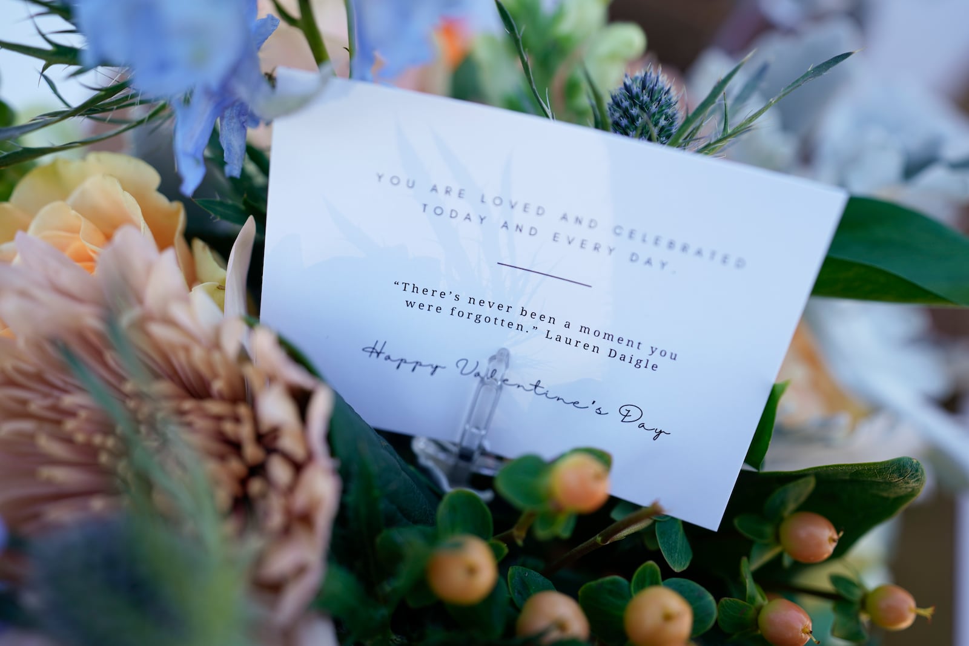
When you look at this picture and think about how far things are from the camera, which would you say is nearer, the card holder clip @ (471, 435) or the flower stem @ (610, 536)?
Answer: The flower stem, it seems.
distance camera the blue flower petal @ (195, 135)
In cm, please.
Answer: Roughly 11.8 centimeters from the viewpoint.
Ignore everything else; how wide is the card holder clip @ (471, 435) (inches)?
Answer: Close to 0.6 inches.
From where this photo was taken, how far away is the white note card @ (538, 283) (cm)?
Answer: I'd estimate 12.7 centimeters.
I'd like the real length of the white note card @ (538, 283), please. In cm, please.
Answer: 8.2 centimeters.
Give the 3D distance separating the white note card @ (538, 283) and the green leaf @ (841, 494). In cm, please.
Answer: I get 6.7 centimeters.
